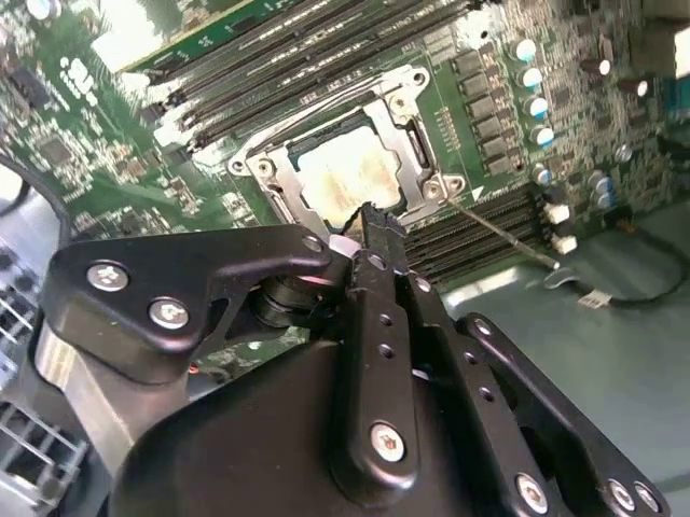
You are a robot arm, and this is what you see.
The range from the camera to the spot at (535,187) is 21.8 centimetres.
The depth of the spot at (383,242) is 13.9 centimetres.
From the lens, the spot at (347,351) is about 8.1 centimetres away.
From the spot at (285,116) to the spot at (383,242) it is 9.1 centimetres.
